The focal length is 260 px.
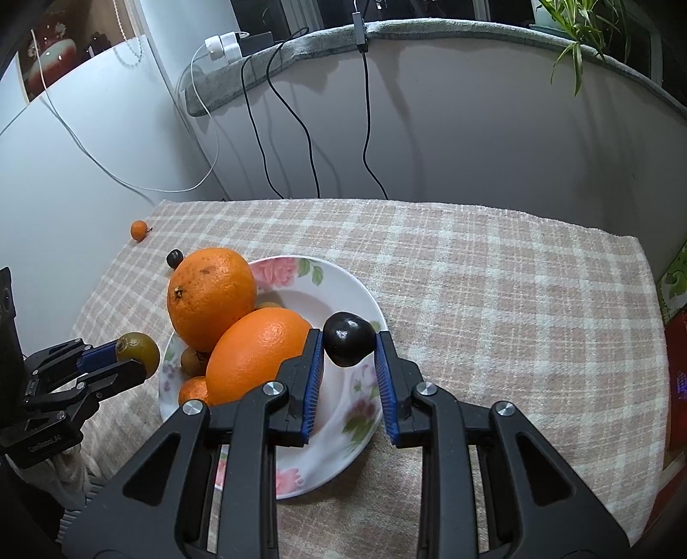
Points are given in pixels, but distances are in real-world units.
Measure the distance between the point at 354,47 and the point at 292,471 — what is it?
465mm

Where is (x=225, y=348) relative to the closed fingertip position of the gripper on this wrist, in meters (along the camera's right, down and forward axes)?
(-0.068, 0.006, 0.002)

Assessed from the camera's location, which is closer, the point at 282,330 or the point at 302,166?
the point at 282,330

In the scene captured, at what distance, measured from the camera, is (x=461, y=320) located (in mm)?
180

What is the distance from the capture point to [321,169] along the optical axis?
0.494m

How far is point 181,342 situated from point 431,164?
43.0 centimetres

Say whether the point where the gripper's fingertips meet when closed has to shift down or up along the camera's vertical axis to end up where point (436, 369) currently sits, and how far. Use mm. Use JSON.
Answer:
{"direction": "down", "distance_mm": 29}

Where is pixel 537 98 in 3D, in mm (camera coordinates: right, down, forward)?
(269, -244, 236)

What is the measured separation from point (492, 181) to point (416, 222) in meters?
0.242

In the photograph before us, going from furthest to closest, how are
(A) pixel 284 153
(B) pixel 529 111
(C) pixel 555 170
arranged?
(A) pixel 284 153, (C) pixel 555 170, (B) pixel 529 111

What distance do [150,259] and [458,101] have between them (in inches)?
20.60

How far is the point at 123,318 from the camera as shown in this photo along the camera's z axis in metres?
0.262

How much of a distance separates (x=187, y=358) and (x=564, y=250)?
1.112 ft

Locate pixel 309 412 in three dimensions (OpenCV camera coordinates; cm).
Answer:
(-1.2, 4.4, 7.4)

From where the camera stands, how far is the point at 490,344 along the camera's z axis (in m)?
0.162

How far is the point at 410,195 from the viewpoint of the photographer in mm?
472

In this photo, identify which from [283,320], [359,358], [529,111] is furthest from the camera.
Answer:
[529,111]

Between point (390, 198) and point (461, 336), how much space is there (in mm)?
372

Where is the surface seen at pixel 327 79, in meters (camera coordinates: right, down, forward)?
(-0.030, -0.304, 0.338)

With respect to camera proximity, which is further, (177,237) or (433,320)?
(177,237)

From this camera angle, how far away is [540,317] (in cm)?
16.2

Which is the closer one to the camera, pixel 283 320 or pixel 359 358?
pixel 359 358

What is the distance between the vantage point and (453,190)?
426mm

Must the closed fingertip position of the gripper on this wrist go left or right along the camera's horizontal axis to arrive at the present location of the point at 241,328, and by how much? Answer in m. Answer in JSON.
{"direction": "left", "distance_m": 0.059}

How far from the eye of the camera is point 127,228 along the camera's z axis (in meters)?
0.406

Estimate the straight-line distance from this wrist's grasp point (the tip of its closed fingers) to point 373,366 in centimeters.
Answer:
2.8

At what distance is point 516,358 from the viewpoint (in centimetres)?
15.0
